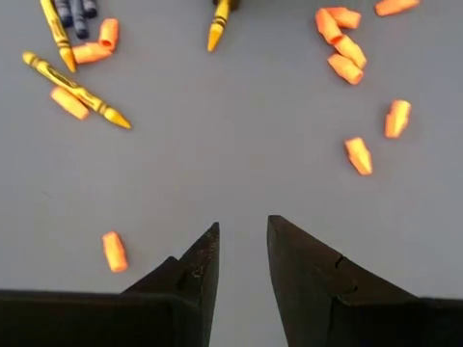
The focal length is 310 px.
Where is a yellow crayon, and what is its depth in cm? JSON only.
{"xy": [91, 100], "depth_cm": 21.6}
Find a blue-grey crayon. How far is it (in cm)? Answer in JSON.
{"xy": [80, 24], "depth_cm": 22.3}
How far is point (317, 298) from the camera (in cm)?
6.5
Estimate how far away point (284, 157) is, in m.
0.217
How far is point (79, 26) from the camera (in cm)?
22.3
